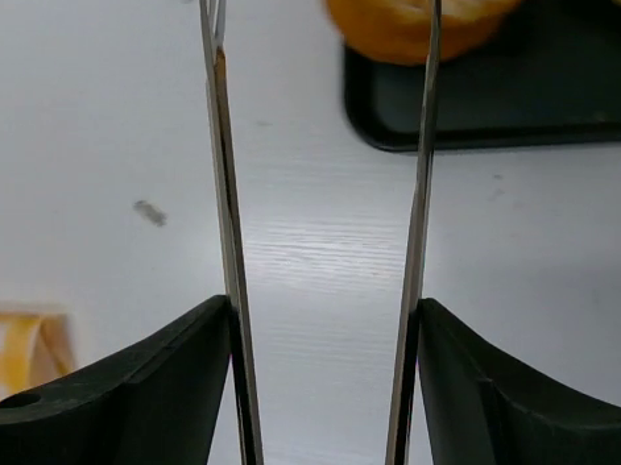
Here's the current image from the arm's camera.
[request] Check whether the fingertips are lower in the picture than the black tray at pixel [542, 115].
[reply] yes
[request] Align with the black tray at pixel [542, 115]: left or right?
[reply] right
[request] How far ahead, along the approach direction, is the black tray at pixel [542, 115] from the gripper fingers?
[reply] approx. 7.1 in
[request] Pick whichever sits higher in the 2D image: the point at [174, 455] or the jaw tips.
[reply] the jaw tips
